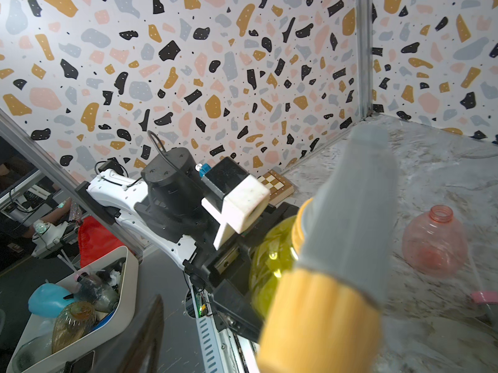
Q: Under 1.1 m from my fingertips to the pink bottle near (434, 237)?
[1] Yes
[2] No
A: 1
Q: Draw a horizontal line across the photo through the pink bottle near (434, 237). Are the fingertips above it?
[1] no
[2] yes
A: 1
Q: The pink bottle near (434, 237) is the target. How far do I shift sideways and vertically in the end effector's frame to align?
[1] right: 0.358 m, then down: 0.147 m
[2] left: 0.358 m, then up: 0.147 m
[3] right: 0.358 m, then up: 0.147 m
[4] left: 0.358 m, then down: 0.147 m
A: 1
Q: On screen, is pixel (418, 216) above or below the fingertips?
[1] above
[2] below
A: 1
